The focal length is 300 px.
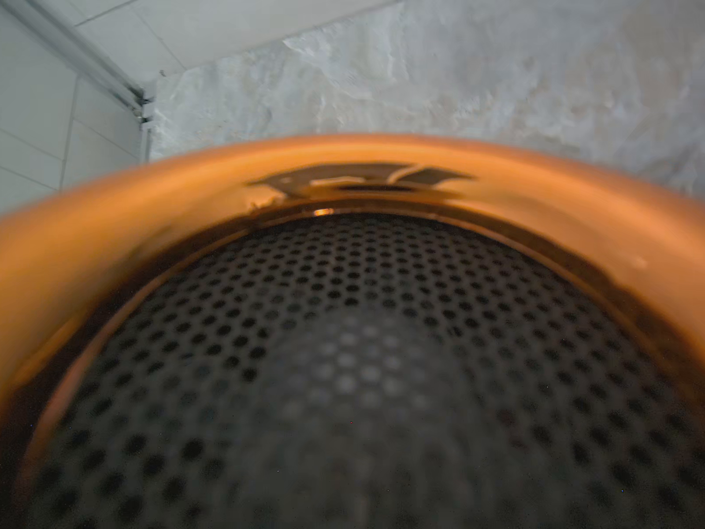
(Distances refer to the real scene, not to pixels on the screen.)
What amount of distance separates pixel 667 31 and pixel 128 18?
549mm

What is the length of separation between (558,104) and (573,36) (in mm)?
66

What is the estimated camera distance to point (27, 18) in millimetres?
310

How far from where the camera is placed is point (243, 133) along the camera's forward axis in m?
0.36

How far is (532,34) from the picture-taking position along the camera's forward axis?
11.39 inches

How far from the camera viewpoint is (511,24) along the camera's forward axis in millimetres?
297

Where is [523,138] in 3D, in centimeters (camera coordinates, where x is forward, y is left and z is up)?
(27.1, -15.6, 10.7)

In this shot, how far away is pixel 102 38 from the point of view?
0.37 meters

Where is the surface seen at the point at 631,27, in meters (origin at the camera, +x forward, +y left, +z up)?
(0.267, -0.249, 0.198)

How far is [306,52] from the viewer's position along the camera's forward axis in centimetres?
35.5

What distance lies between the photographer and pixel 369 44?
13.19 inches

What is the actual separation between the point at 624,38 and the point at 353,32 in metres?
0.26

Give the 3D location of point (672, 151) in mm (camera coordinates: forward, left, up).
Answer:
(238, -260, 86)

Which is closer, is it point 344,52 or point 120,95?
point 344,52

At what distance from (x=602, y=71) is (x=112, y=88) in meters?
0.55

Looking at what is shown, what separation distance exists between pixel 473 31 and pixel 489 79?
57 mm

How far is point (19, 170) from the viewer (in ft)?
0.98

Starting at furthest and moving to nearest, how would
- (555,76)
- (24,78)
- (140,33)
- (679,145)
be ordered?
(140,33)
(24,78)
(555,76)
(679,145)

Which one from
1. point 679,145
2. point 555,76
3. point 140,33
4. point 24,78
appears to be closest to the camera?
point 679,145

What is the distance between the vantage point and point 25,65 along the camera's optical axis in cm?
30.7

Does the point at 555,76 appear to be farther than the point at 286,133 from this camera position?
No

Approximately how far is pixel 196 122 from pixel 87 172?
0.442 ft

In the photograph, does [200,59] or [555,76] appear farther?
[200,59]
